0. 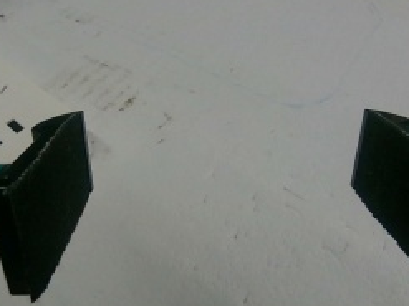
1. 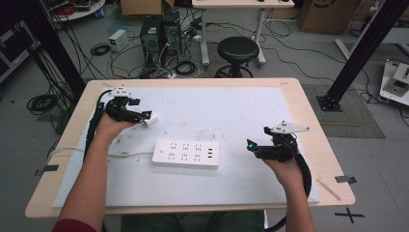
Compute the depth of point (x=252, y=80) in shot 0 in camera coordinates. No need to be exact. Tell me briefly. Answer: Point (x=252, y=80) in shot 0 is at a depth of 27 centimeters.
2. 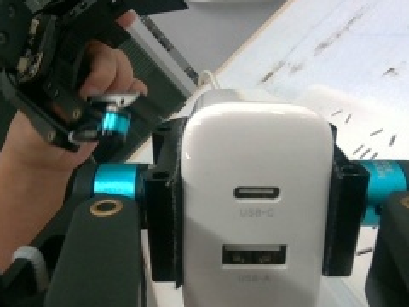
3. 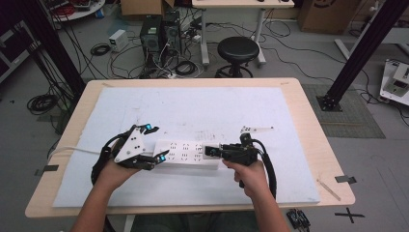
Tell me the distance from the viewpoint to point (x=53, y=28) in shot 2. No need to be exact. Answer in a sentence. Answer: Looking through the camera, point (x=53, y=28) in shot 2 is about 25 centimeters away.
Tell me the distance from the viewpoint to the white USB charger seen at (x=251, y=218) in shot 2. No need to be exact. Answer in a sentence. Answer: From where the picture was taken, the white USB charger seen at (x=251, y=218) in shot 2 is about 9 centimeters away.
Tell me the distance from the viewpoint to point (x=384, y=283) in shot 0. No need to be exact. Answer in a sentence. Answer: The z-distance from the camera to point (x=384, y=283) in shot 0 is 18 centimeters.
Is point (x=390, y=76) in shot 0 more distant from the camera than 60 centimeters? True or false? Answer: false
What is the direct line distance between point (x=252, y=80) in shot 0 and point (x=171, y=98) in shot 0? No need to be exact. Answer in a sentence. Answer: In the real scene, point (x=252, y=80) in shot 0 and point (x=171, y=98) in shot 0 are separated by 6 centimeters, point to point.
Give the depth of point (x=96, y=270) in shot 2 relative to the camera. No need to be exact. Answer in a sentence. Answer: Relative to the camera, point (x=96, y=270) in shot 2 sits at a depth of 6 centimeters.
